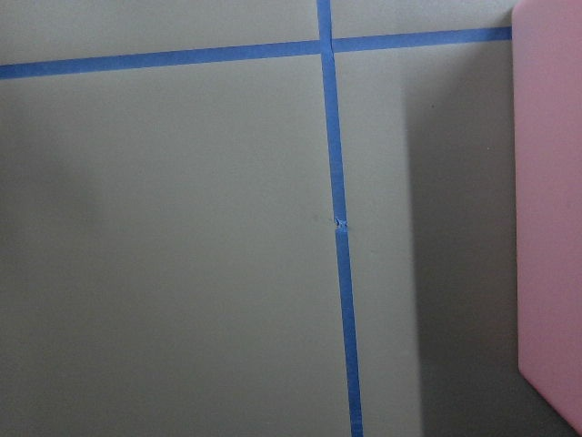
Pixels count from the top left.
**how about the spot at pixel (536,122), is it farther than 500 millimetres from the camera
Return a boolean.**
False

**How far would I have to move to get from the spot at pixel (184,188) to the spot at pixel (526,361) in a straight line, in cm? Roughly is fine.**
31 centimetres

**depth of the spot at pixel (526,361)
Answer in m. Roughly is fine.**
0.34 metres

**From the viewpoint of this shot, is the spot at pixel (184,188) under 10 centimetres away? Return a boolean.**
False

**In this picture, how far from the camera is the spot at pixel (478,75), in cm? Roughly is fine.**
33 centimetres

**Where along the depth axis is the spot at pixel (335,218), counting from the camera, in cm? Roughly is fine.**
33 centimetres

